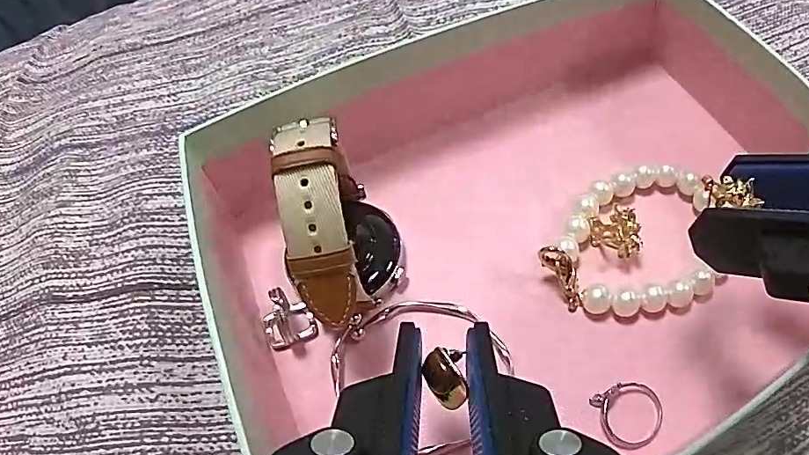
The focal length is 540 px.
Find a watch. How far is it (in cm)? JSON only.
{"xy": [346, 263], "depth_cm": 13.6}
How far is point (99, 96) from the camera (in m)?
0.242
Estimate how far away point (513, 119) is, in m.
0.216
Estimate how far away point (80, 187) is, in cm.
20.3
